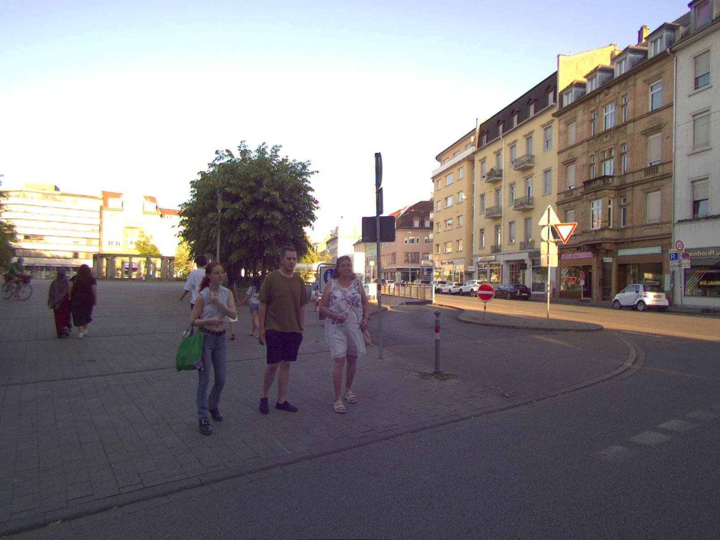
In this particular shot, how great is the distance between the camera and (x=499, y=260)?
49278 mm

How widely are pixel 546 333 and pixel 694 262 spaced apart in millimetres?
19832

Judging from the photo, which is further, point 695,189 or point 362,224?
point 695,189

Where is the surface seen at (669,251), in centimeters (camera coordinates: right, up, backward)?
(1823, 105, -2673)

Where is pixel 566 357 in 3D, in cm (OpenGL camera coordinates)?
(402, -165, -877)

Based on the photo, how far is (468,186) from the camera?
2303 inches

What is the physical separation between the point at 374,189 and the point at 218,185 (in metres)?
13.3

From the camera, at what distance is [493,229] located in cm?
5110

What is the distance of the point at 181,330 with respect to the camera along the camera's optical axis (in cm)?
440

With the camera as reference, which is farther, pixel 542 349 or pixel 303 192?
pixel 303 192

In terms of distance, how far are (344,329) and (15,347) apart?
6.75 metres

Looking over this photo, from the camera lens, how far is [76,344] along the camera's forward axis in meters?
8.53

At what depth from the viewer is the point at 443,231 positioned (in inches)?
2533

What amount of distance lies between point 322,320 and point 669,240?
28286mm

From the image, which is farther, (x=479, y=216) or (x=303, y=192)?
(x=479, y=216)

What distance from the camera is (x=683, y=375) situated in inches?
287

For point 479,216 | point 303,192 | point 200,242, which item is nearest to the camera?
point 303,192

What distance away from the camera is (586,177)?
35.1m

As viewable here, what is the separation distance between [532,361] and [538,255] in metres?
9.95

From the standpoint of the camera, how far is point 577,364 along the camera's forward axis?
8199mm

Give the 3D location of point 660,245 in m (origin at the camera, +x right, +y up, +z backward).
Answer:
(19.59, 1.56, -29.56)

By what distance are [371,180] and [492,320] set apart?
852 cm

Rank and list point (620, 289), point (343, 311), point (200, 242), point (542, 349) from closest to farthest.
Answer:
point (343, 311), point (542, 349), point (200, 242), point (620, 289)
